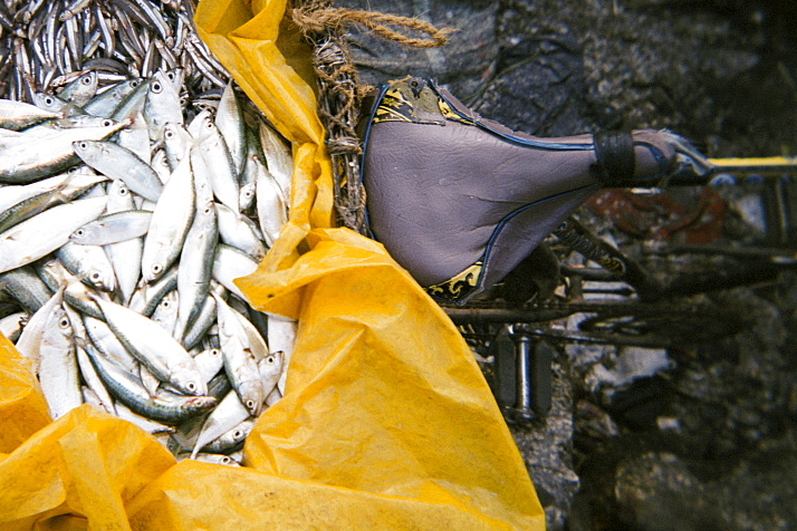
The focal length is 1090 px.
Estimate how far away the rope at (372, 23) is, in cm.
103.9
